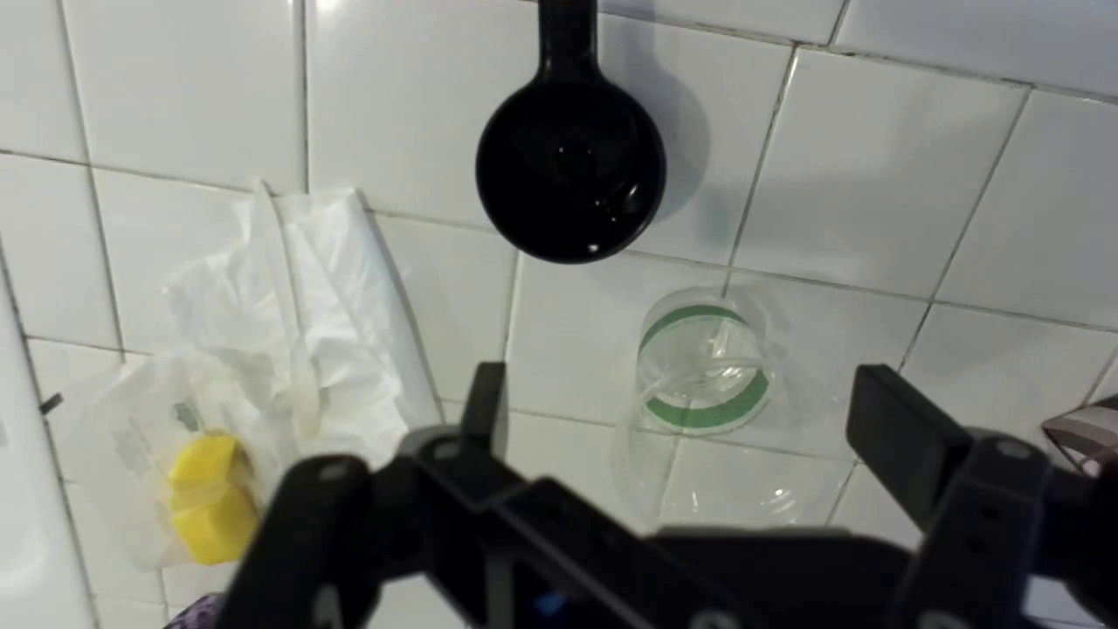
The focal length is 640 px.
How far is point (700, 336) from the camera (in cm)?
35.6
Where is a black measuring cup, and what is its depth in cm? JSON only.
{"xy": [571, 174], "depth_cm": 31.6}
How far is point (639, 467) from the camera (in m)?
0.405
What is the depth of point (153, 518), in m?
0.401
